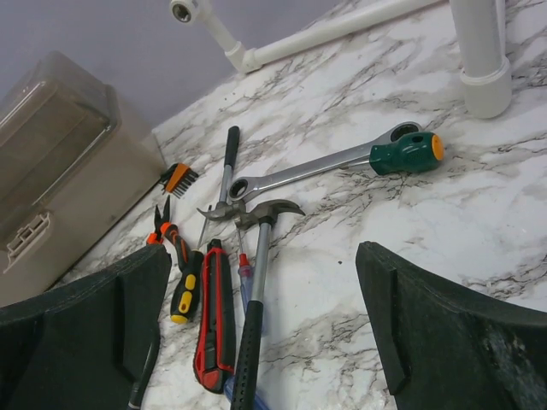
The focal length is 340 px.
### Is it the case that the hammer @ <257, 299> lies farther from the camera than the surface at <179, 32>? Answer yes or no.
No

### which one is more distant the surface at <506, 174> or the surface at <32, 87>
The surface at <32, 87>

### Which one is less deep in the scene, the surface at <310, 20> or the surface at <476, 37>?
The surface at <476, 37>

### Judging from the image, how far is the hammer @ <257, 299> from the surface at <506, 174>?
Approx. 227 mm

### Tell which is farther away: the surface at <174, 340> or the surface at <334, 254>.
The surface at <174, 340>

### Taking depth into account, what's the distance between the surface at <310, 20> and the surface at <476, 37>?
Approx. 397 mm

